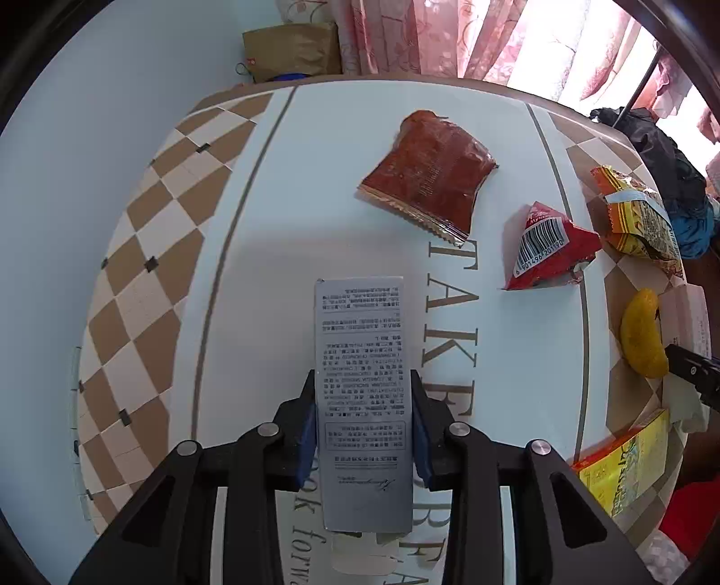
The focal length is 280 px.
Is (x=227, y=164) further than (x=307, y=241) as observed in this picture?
Yes

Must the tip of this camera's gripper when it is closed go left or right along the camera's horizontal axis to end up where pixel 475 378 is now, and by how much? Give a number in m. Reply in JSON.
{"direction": "right", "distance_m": 0.051}

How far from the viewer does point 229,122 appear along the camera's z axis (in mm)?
186

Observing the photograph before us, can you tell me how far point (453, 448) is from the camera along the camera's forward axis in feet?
0.222

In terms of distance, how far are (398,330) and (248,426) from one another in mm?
89

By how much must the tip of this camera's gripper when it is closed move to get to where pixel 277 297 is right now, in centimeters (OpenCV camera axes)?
(-4.2, -3.9, 0.4)

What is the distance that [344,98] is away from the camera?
17.6 centimetres

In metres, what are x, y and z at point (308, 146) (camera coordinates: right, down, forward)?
(-0.036, -0.107, 0.162)

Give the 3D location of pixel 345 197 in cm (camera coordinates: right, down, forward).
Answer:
(-1.0, -6.0, 14.7)

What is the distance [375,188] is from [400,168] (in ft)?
0.056

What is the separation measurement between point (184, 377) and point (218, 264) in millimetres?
67

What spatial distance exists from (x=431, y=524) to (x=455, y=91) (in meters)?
0.295

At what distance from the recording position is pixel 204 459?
0.061m

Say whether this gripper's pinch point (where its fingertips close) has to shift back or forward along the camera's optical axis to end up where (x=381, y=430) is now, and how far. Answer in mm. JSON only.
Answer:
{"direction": "back", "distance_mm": 44}

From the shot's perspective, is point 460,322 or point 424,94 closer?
point 460,322

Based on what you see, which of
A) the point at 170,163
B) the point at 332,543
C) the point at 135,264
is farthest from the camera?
the point at 170,163

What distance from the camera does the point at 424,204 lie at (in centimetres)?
13.3

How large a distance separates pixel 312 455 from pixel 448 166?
146 mm

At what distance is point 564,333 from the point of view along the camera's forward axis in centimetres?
11.5

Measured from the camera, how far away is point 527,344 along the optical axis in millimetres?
116

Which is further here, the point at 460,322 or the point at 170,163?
the point at 170,163

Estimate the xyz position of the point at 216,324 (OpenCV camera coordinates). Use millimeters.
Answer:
(-78, 10, 134)

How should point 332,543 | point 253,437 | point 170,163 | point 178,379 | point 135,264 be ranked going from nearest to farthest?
point 253,437 → point 332,543 → point 178,379 → point 135,264 → point 170,163

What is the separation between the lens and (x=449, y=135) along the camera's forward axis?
0.428ft

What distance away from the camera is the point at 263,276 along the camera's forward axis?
0.455 feet

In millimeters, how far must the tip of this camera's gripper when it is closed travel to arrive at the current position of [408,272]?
55

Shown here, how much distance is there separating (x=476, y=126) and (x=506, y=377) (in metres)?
0.168
